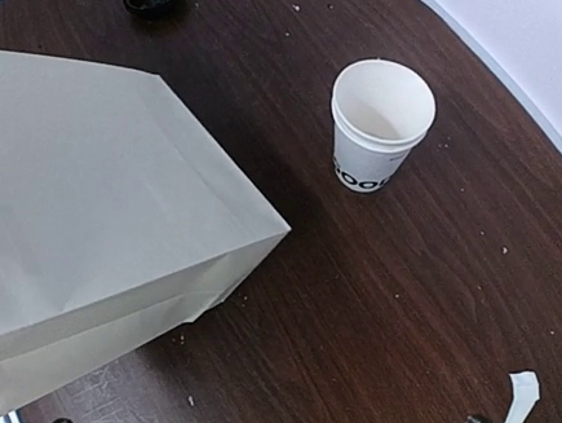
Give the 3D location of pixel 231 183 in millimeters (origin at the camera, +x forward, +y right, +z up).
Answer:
(348, -39, 23)

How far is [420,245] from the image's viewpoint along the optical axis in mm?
439

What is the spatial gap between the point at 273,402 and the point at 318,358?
0.059 metres

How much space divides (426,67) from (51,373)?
527 millimetres

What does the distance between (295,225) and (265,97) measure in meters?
0.163

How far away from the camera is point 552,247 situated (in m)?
0.436

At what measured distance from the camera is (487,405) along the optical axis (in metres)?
0.376

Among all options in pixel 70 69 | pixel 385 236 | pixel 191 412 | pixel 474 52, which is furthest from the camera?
pixel 474 52

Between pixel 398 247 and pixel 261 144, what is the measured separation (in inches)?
7.30

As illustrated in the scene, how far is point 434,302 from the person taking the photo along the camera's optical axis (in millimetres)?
416

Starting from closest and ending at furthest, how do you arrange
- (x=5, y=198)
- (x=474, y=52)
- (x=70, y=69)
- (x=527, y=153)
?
(x=5, y=198) < (x=70, y=69) < (x=527, y=153) < (x=474, y=52)

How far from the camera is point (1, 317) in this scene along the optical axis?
15.3cm

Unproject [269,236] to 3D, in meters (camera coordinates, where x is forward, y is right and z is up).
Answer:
(0.332, -0.009, -0.019)

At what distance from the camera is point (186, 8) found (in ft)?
1.866

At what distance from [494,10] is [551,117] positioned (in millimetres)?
160

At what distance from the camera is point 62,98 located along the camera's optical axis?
28.1 centimetres

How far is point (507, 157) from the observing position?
479 millimetres

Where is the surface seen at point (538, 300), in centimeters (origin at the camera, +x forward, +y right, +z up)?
(41.4, 28.0, -9.5)

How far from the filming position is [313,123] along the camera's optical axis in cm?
49.2

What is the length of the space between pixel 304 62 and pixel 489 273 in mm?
330

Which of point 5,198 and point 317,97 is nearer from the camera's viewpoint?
point 5,198

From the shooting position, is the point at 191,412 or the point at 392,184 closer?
the point at 191,412

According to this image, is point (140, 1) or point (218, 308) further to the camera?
point (140, 1)
